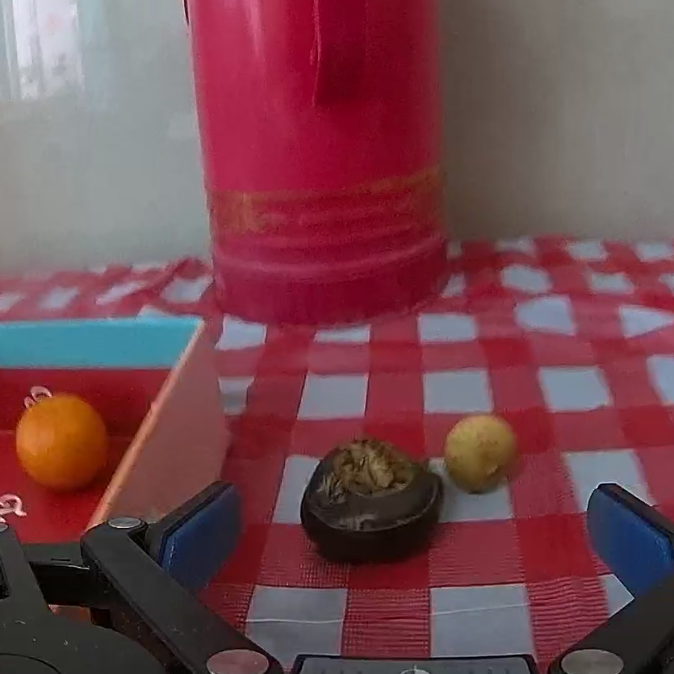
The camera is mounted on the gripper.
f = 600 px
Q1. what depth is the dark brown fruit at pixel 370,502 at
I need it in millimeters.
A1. 183 mm

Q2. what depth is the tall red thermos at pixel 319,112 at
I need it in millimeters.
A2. 276 mm

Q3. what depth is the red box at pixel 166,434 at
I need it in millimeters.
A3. 170 mm

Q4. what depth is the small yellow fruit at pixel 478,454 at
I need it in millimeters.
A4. 208 mm

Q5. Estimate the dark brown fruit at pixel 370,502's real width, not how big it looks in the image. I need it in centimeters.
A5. 4.3 cm

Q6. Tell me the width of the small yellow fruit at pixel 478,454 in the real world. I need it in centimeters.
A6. 2.6 cm

